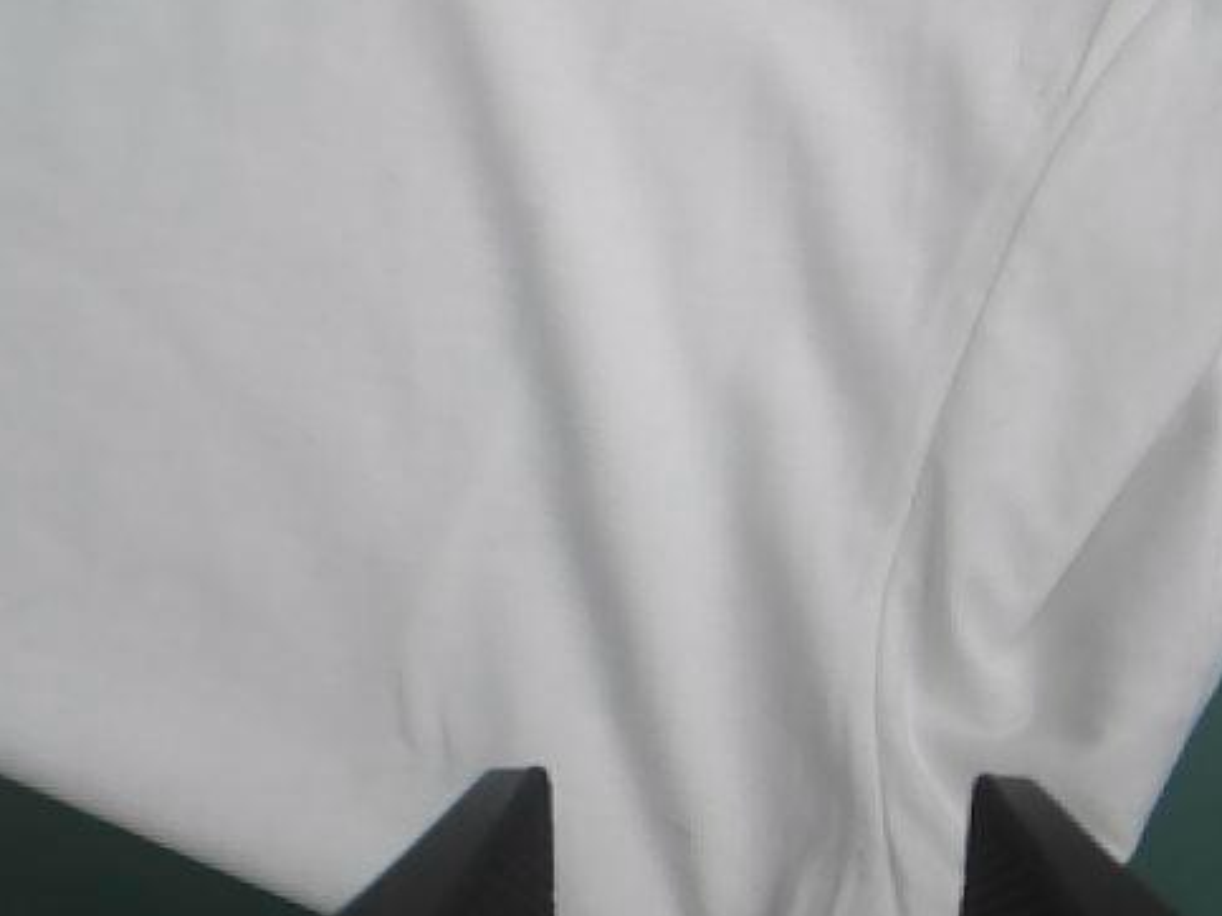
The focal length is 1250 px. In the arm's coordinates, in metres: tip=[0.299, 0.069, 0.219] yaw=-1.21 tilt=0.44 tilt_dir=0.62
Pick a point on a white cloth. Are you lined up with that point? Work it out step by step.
White cloth: at (765, 413)
Going straight down, the gripper lands at: (823, 730)
Gap right in the picture: about -0.013 m
Gap up in the picture: about 0.066 m
Picture right, in the arm's axes = (cos(yaw), sin(yaw)) = (cos(-1.21), sin(-1.21)) = (0.353, -0.936)
Picture up, in the arm's axes = (-sin(yaw), cos(yaw)) = (0.936, 0.353)
Move = gap right * picture right + gap up * picture up = -0.013 * (0.353, -0.936) + 0.066 * (0.936, 0.353) = (0.057, 0.035) m
New position = tip + move = (0.299, 0.069) + (0.057, 0.035) = (0.356, 0.104) m
Length of the move = sqrt(0.057^2 + 0.035^2) = 0.067 m
Lined up (within 0.02 m)? 0.067 >= 0.02, so no
